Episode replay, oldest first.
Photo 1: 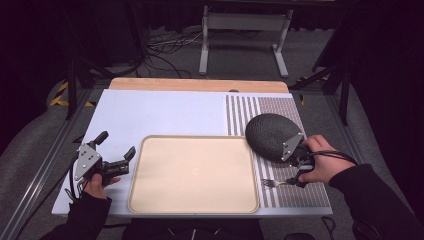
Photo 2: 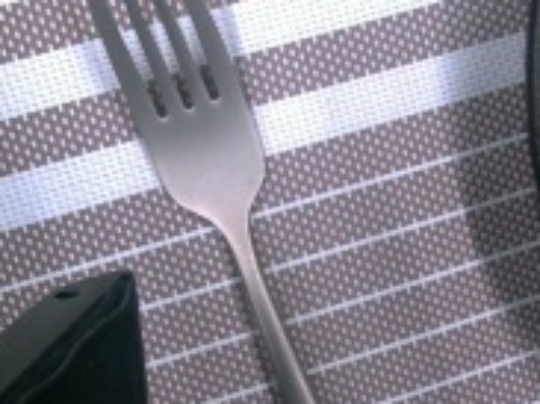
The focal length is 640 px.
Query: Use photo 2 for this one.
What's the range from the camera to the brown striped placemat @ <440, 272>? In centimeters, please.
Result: 14.8 cm
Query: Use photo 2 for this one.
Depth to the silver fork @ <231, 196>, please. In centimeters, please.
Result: 14.6 cm
